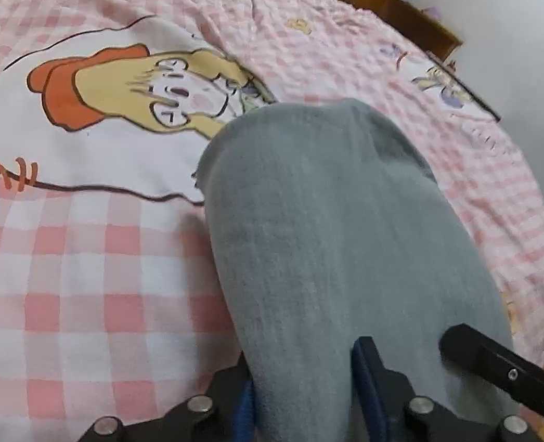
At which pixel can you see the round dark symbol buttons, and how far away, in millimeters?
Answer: No round dark symbol buttons in view
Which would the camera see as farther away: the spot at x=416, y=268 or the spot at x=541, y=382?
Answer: spot at x=416, y=268
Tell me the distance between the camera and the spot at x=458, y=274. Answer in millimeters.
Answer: 142
